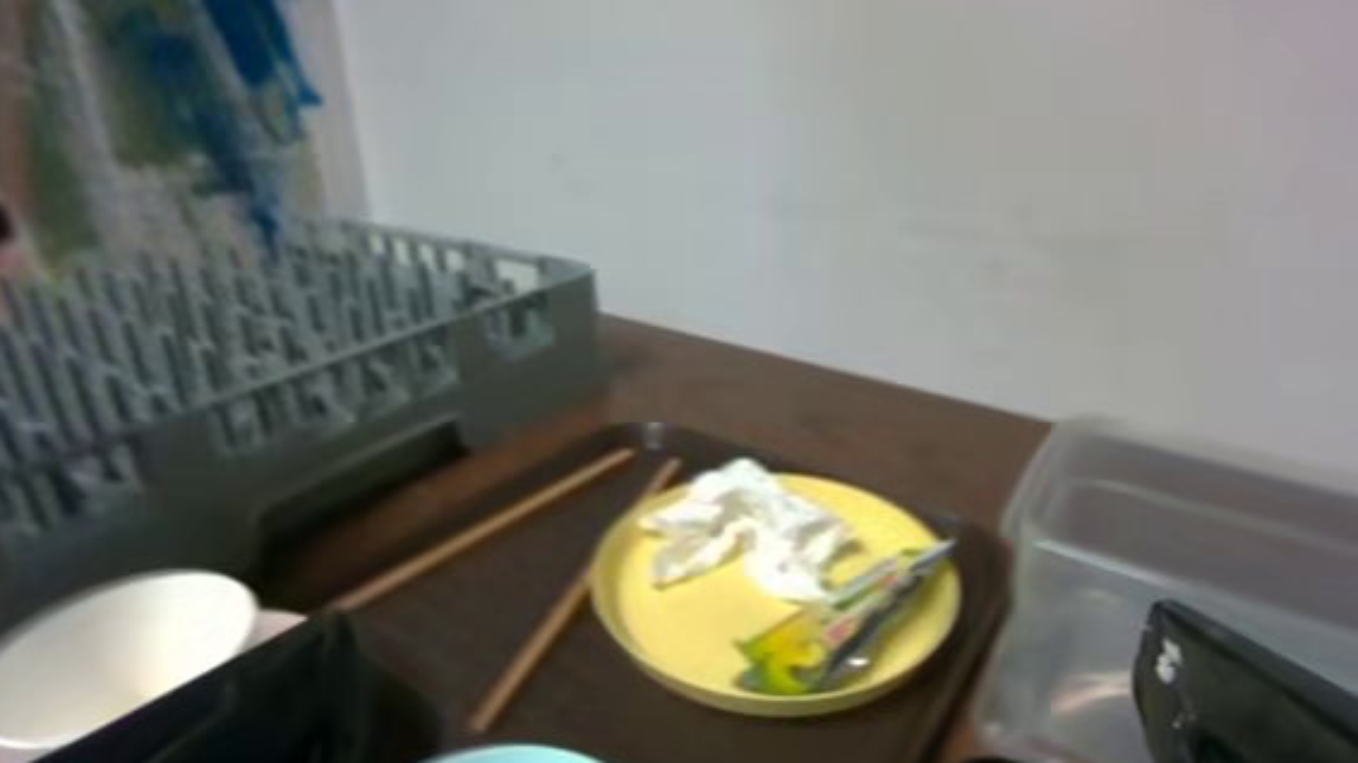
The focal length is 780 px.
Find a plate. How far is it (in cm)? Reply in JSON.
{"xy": [677, 625], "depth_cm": 38.7}
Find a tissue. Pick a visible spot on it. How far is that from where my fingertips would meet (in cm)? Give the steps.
Where the fingertips would meet: at (734, 676), depth ≈ 9.5 cm
Tissue: at (735, 517), depth ≈ 44.7 cm
Ahead = object depth − fingertip depth = 44.7 − 9.5 = 35.2 cm
Right of the fingertips ≈ 0.0 cm
Down from the fingertips ≈ 3.8 cm
Total distance = √(ahead² + right² + down²) = √(35.2² + 0.0² + 3.8²) = 35.4 cm
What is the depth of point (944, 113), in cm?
58.1
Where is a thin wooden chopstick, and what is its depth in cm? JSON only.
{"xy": [565, 610], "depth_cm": 39.2}
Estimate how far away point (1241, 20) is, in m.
0.466
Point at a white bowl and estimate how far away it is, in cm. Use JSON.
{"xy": [149, 629], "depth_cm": 26.6}
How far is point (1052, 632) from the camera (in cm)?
31.0
